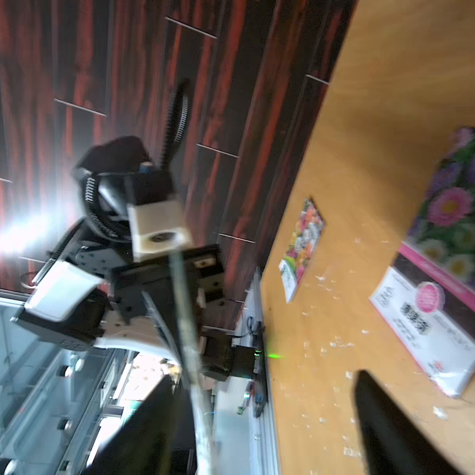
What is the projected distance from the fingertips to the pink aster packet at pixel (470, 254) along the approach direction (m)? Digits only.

0.106

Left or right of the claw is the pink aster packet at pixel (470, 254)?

right

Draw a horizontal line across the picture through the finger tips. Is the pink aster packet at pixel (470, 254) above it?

yes

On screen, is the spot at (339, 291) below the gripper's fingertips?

no

